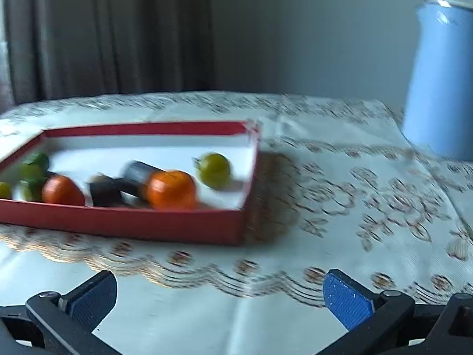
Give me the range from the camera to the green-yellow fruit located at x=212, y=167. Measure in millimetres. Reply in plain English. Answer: Looking through the camera, the green-yellow fruit located at x=212, y=167 is about 319 millimetres away.
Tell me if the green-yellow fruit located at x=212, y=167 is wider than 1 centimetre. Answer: Yes
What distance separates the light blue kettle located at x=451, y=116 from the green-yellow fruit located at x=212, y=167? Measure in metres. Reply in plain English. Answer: Measured in 3D, the distance from the light blue kettle located at x=451, y=116 to the green-yellow fruit located at x=212, y=167 is 0.346 metres.
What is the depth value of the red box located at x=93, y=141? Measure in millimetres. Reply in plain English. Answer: The distance from the camera to the red box located at x=93, y=141 is 431 millimetres.
